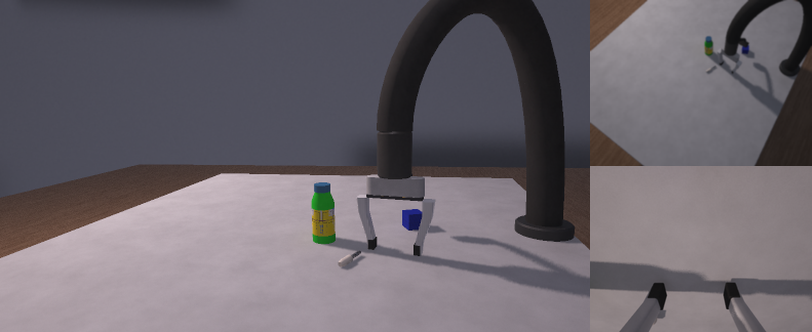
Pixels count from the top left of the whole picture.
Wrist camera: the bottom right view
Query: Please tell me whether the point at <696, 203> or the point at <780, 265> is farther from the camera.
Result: the point at <780, 265>
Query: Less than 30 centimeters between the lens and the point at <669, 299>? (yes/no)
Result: yes
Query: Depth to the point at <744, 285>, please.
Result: roughly 12.4 centimeters
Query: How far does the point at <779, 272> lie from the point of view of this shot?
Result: roughly 11.3 centimeters
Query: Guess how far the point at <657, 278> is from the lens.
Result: roughly 11.4 centimeters
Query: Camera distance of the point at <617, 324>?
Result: roughly 17.7 centimeters
